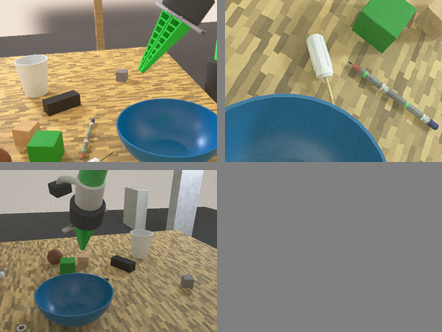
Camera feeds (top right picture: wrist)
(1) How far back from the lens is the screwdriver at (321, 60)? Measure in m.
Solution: About 0.281 m.
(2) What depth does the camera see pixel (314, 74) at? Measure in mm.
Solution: About 297 mm.
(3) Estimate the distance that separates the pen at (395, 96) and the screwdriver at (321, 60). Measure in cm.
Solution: About 9.8 cm.
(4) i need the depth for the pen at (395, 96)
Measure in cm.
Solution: About 29.6 cm.
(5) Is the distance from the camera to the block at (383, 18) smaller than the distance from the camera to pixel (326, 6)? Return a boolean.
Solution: True
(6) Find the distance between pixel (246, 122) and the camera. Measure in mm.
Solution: About 240 mm.
